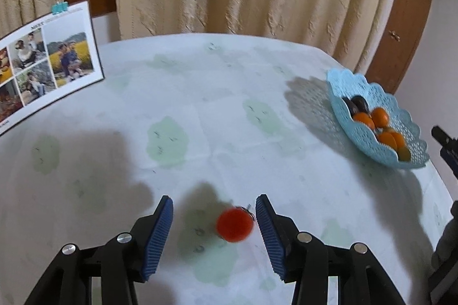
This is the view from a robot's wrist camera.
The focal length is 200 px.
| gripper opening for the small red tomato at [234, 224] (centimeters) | 2.8 |
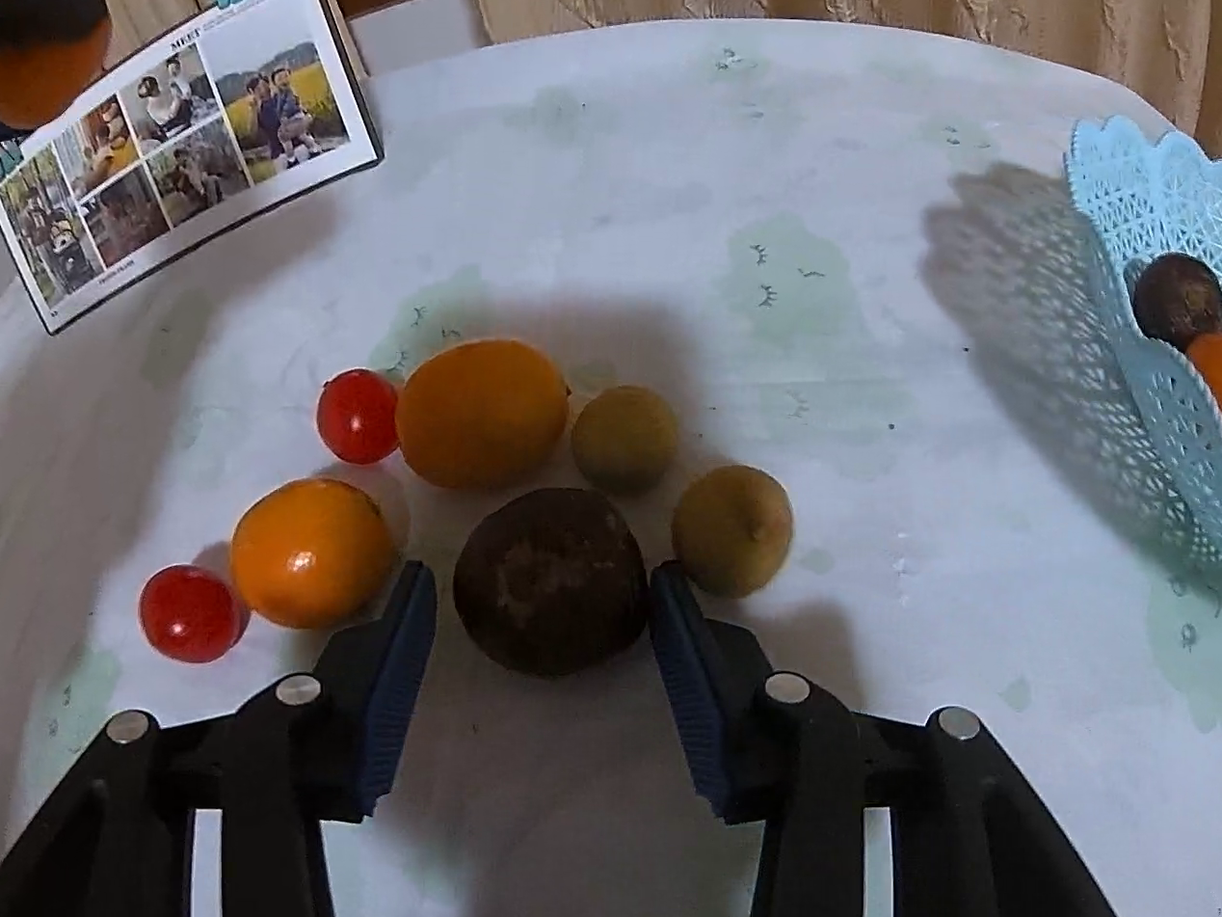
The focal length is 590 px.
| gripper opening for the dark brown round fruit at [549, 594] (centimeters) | 3.9 |
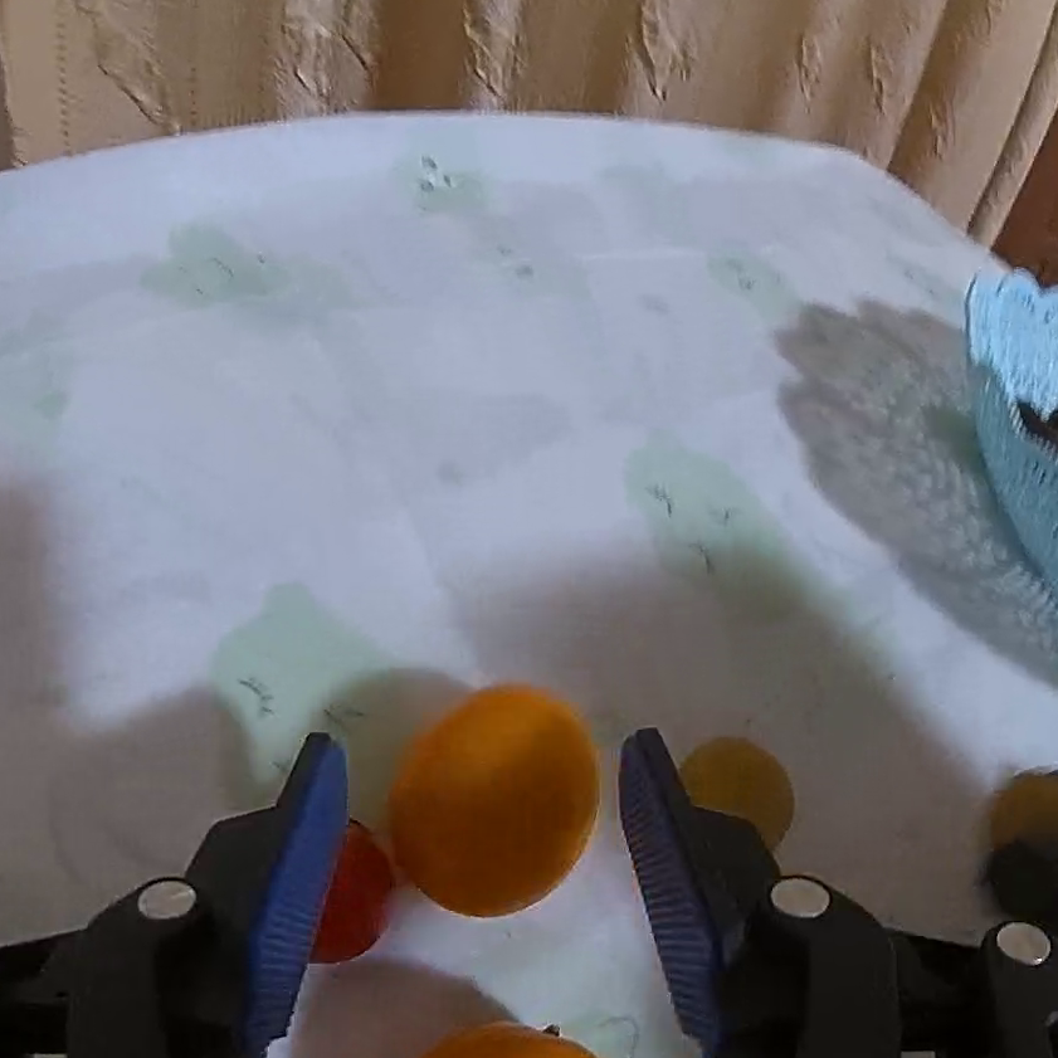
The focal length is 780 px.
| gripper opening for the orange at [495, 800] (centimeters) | 3.6 |
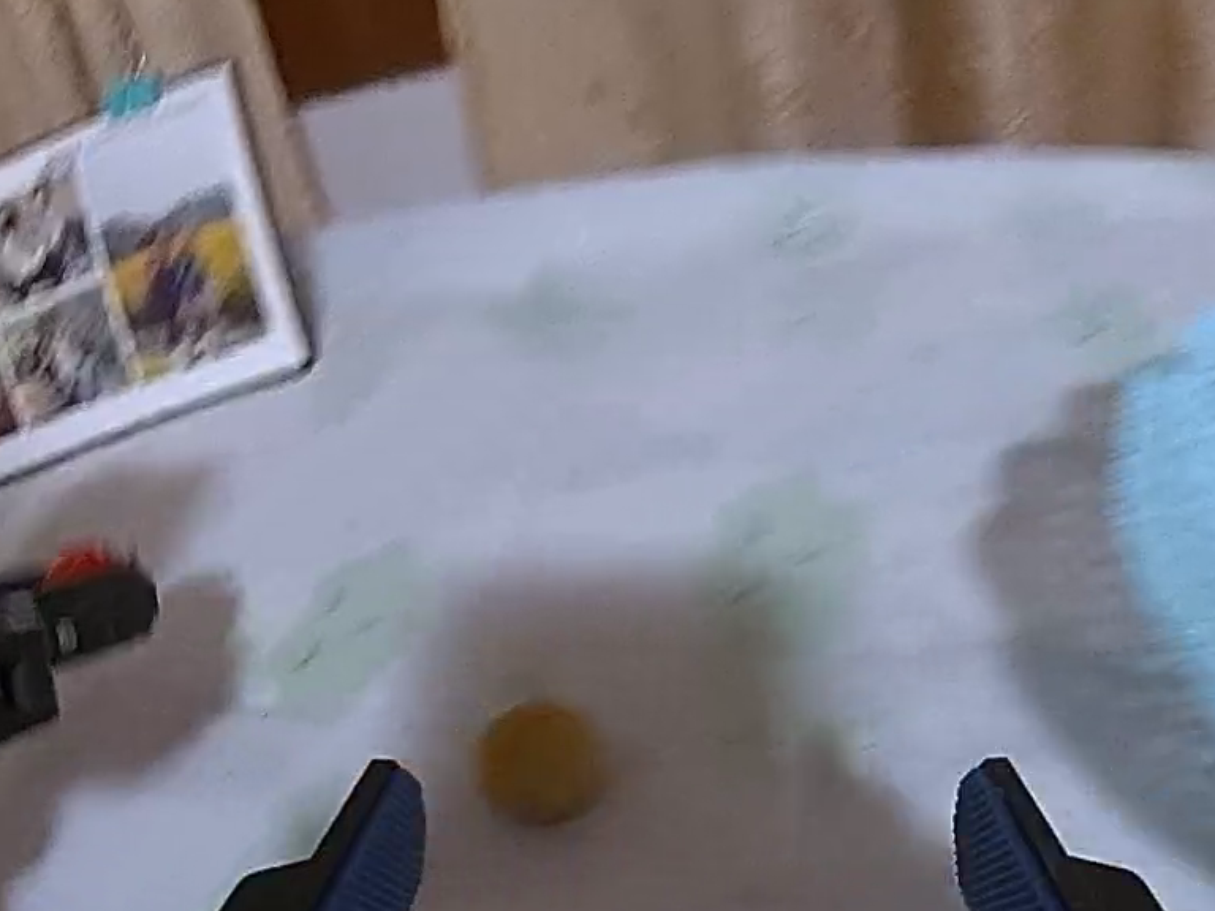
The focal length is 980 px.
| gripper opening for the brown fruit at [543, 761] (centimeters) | 2.8 |
